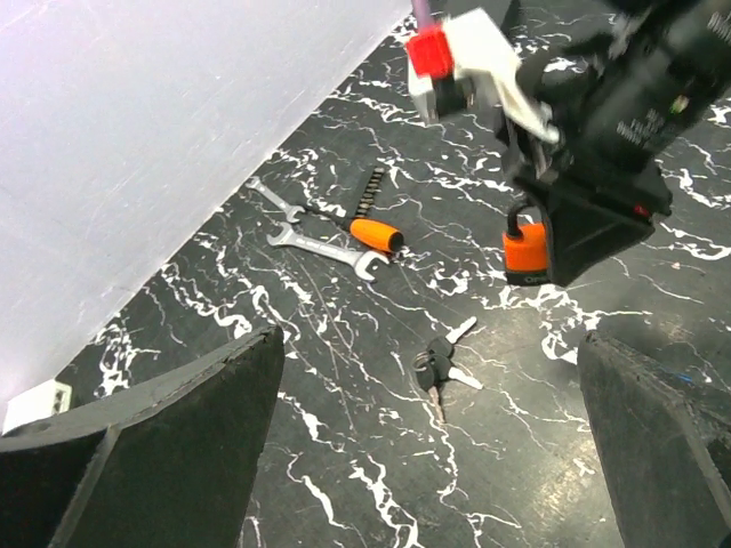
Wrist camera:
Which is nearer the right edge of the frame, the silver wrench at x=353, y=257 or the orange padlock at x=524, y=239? The orange padlock
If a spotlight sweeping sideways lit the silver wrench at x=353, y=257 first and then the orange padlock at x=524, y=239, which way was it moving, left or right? Right
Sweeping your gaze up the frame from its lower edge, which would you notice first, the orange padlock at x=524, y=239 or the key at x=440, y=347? The key
